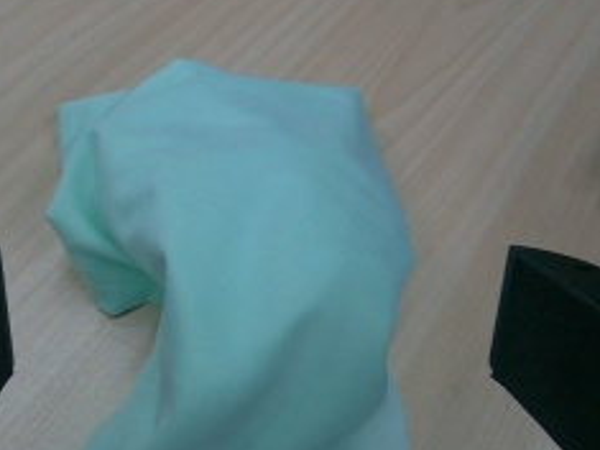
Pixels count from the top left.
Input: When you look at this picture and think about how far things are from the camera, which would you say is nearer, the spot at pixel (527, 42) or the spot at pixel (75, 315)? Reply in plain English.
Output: The spot at pixel (75, 315), I think.
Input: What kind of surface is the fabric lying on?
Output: It is lying on a flat, light brown surface that looks like wood.
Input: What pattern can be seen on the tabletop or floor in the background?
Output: Light wood grain
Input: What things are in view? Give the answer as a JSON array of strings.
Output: ["crumpled mint-green cloth", "wood-look surface", "dark gripper fingers"]
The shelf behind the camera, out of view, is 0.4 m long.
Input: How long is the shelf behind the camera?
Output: The shelf behind the camera is 0.4 m long.
